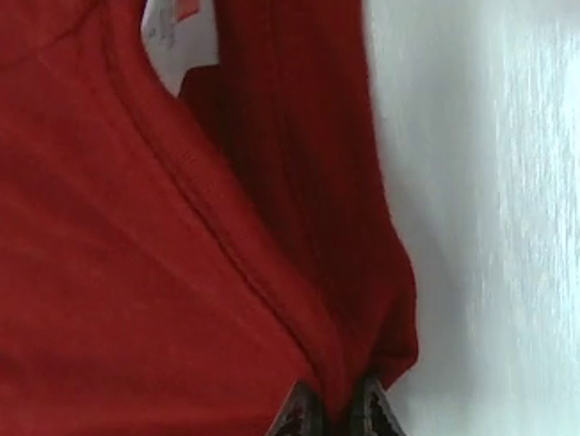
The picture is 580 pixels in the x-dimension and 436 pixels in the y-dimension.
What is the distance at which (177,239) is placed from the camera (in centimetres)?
14.7

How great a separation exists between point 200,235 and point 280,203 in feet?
0.059

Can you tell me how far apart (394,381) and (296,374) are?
0.068 ft

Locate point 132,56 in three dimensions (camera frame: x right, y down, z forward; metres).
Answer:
(-0.029, -0.029, 0.136)

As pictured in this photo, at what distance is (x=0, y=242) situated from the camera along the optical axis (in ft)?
0.526

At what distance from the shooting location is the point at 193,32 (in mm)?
134

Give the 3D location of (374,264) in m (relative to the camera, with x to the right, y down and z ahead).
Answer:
(0.017, 0.009, 0.138)

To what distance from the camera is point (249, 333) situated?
0.149 meters

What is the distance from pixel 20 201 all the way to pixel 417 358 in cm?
9.1

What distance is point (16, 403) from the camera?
173 mm

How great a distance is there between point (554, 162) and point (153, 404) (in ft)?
0.337

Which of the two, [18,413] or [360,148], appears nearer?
[360,148]

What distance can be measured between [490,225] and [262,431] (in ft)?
0.227

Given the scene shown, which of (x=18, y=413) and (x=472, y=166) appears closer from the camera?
(x=472, y=166)

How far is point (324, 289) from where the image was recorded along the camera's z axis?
141 millimetres

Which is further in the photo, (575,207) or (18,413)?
(18,413)

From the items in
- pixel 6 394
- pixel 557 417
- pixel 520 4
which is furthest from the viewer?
pixel 6 394

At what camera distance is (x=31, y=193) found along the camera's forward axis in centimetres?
15.5

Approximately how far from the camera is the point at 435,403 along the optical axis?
14.7 centimetres

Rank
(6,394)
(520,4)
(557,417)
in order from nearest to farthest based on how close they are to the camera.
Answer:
(520,4) → (557,417) → (6,394)

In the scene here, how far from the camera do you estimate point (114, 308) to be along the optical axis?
156mm

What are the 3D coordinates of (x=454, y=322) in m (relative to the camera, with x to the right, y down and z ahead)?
(0.034, 0.022, 0.140)

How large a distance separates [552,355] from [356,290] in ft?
0.140
